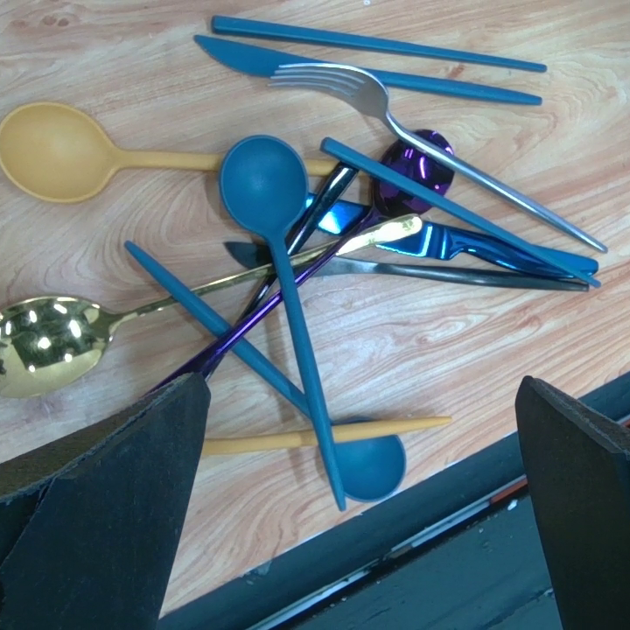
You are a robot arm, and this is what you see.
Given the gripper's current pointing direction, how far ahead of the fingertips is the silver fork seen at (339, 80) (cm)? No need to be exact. Along the tool axis, the silver fork seen at (339, 80) sits beyond the tool tip by 19 centimeters.
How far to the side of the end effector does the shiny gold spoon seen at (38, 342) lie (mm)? The lateral shift required before the jaws line up with the shiny gold spoon seen at (38, 342) is 129 millimeters to the left.
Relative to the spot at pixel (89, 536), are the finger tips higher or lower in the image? In the image, the finger tips appear higher than the spot at pixel (89, 536).
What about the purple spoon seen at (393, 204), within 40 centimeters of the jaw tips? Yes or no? Yes
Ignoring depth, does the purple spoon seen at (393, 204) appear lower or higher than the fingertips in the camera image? In the camera image, the purple spoon seen at (393, 204) appears higher than the fingertips.
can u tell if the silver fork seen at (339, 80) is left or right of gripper To reach the silver fork seen at (339, 80), the hand has to go left.
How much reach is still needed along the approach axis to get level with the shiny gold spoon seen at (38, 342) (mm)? Along the tool axis, the shiny gold spoon seen at (38, 342) sits beyond the tool tip by 55 millimeters.
